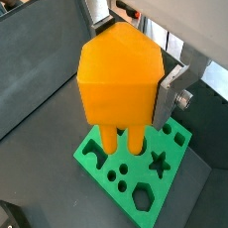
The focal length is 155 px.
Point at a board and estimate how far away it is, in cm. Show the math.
Location: (134, 166)
Endpoints: (82, 143), (172, 181)
Span in the image = sqrt((172 - 82)**2 + (181 - 143)**2) = 98 px
Actual span ~ 24.0 cm
Distance from the camera = focal length * actual span / span in the image = 155 * 24.0 / 98 = 38.0 cm
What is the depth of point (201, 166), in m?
0.447
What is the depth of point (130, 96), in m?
0.118
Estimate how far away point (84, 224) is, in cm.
37.9
